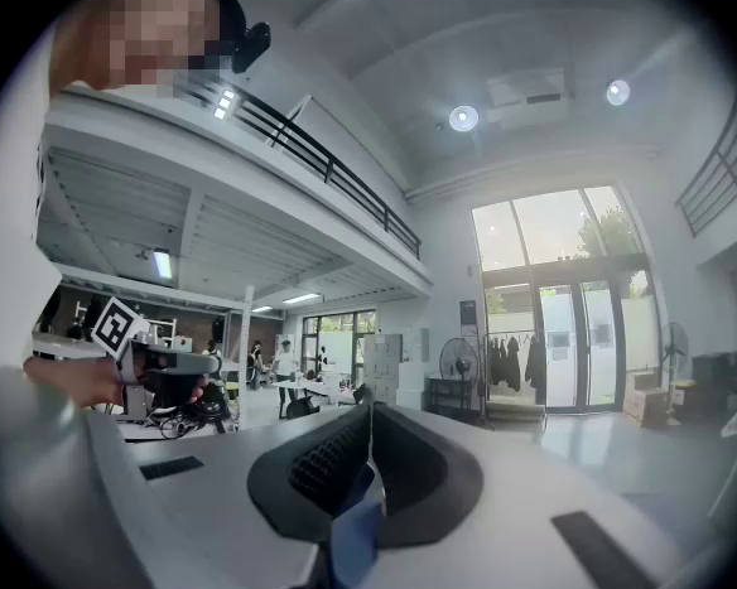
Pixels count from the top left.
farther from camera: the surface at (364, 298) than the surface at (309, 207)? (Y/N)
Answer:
Y
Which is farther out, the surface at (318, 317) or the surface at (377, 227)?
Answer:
The surface at (318, 317)
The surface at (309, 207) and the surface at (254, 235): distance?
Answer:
3.4 feet
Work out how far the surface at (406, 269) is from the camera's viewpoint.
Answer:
10.4 feet
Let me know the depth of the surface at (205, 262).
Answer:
9.2 feet
